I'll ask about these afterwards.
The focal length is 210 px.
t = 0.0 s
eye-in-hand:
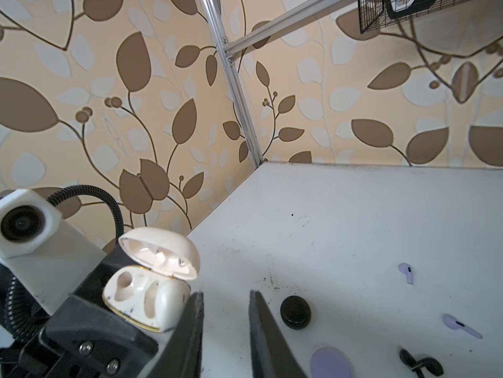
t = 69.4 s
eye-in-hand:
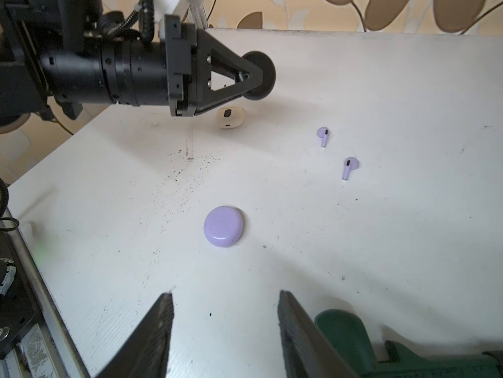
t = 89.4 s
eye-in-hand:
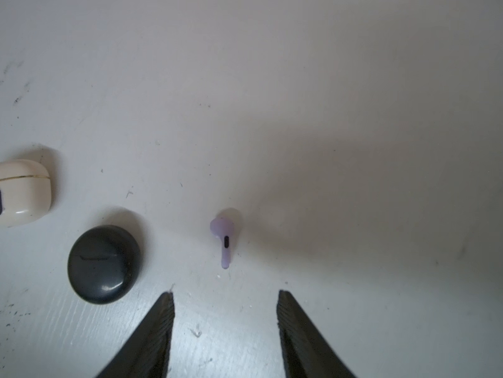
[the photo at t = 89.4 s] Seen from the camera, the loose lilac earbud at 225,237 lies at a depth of 0.140 m.
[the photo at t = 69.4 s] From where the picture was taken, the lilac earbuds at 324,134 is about 0.309 m away.
